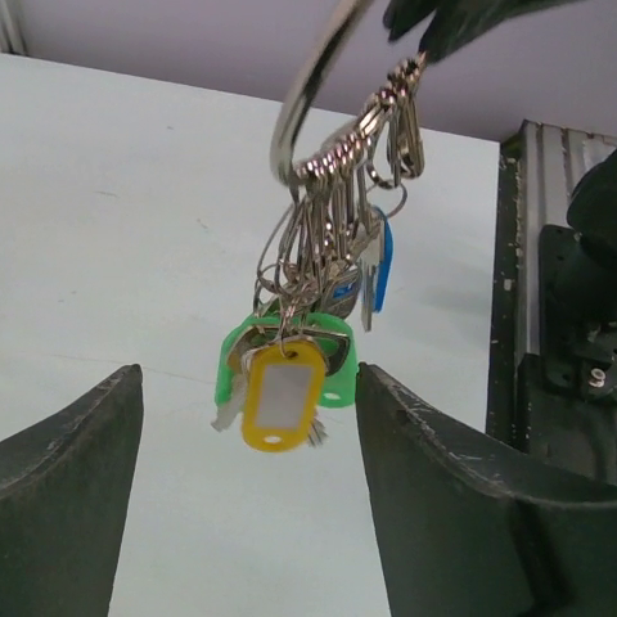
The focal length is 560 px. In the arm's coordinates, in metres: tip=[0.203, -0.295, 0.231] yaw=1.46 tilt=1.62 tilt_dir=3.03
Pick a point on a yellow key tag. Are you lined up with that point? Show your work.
Yellow key tag: at (287, 373)
Where the gripper would land if it went straight down: (249, 613)
Offset right in the picture ≈ 0.011 m
Offset up in the picture ≈ 0.012 m
Picture right, in the arm's axes = (cos(yaw), sin(yaw)) = (cos(1.46), sin(1.46)) = (0.111, 0.994)
Picture up, in the arm's axes = (-sin(yaw), cos(yaw)) = (-0.994, 0.111)
Move = offset right * picture right + offset up * picture up = 0.011 * (0.111, 0.994) + 0.012 * (-0.994, 0.111) = (-0.011, 0.012) m
New position = tip + move = (0.203, -0.295) + (-0.011, 0.012) = (0.192, -0.283) m
Distance to move = sqrt((-0.011)^2 + 0.012^2) = 0.016 m
Lined up (within 0.02 m)? 0.016 < 0.02, so yes
